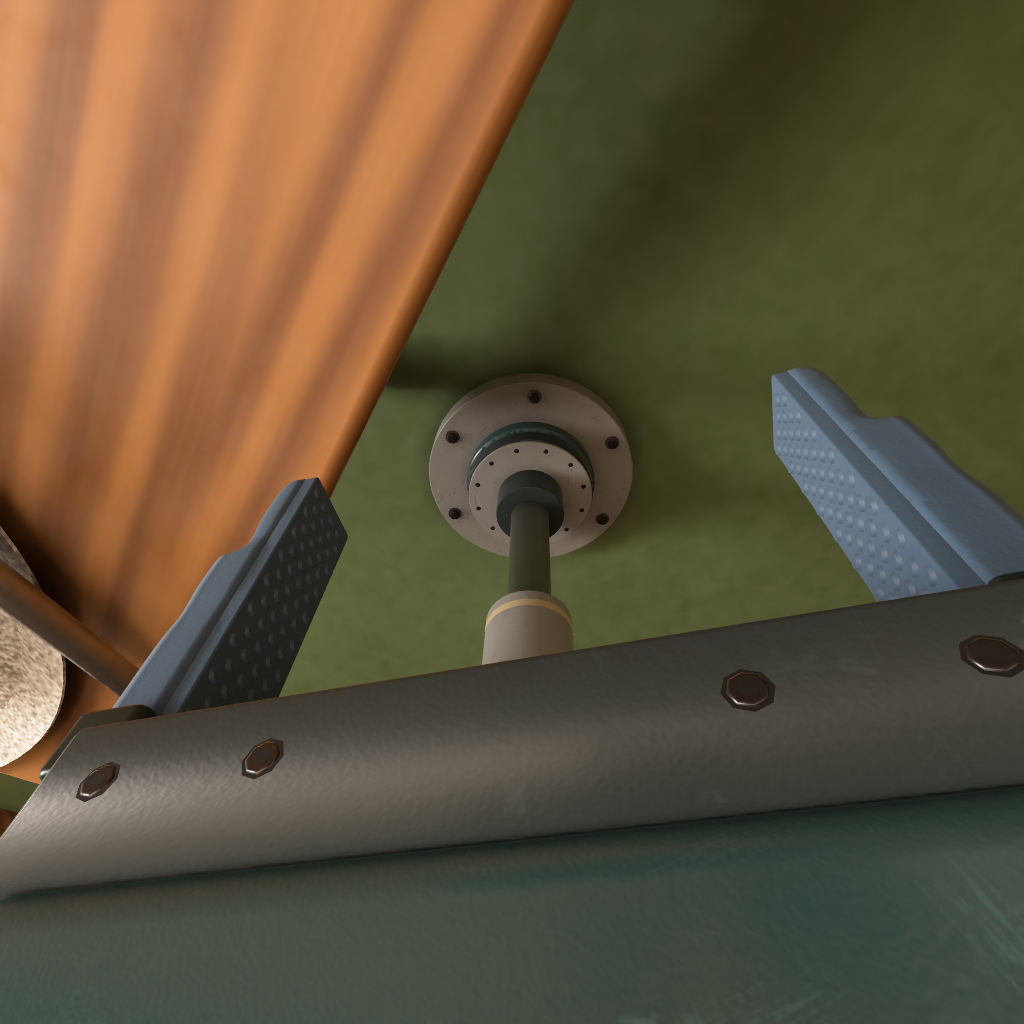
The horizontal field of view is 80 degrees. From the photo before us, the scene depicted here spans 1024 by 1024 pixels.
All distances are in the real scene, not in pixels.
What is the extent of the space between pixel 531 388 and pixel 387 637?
727mm

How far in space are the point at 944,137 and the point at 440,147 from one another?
965 millimetres

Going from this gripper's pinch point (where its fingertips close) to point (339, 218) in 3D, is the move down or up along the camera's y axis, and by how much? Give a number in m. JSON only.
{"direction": "up", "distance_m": 0.116}

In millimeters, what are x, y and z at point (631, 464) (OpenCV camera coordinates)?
(218, -87, 1117)

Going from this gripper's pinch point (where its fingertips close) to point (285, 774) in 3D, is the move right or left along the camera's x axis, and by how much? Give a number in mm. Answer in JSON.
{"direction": "left", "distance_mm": 30}

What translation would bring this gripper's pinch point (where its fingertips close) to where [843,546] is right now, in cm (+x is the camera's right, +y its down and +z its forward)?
(5.5, 1.9, -3.9)

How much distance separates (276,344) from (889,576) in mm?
283

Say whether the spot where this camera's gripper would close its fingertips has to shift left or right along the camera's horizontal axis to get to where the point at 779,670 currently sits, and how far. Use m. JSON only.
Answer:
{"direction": "right", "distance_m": 0.018}

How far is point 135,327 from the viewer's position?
29.6 cm

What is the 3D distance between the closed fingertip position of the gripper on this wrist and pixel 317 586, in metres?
0.06

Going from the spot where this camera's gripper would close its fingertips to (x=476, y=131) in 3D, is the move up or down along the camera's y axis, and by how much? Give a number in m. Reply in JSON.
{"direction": "up", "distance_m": 0.142}

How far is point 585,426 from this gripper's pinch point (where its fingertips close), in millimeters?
944

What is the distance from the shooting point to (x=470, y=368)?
1.07 metres

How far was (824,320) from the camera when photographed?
1.01 m

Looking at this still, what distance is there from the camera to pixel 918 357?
3.408 feet

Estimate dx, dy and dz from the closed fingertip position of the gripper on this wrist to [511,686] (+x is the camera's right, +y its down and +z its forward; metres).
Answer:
(-0.007, 0.031, -0.087)

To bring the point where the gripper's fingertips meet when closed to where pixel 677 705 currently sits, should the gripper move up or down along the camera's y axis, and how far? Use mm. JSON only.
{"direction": "down", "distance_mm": 30}

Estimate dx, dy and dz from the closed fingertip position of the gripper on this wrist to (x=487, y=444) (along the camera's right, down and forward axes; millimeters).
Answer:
(-50, -107, 925)

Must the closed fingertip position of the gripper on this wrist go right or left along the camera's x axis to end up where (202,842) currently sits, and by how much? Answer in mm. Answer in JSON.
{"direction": "left", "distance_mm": 37}

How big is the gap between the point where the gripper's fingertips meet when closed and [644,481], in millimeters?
1068
